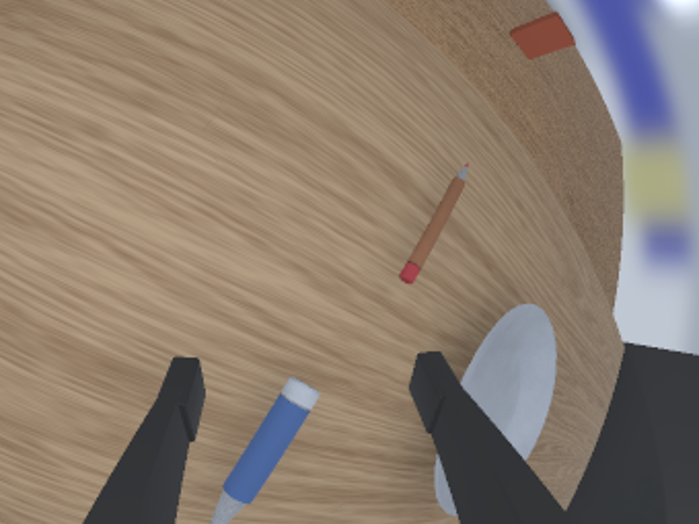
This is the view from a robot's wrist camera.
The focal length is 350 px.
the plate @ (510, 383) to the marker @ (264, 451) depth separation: 5.0 inches
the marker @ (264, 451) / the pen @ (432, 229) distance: 5.6 inches
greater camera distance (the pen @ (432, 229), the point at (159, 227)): the pen @ (432, 229)
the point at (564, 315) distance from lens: 12.8 inches
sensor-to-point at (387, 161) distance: 7.2 inches
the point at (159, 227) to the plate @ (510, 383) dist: 10.7 inches
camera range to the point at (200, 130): 5.0 inches
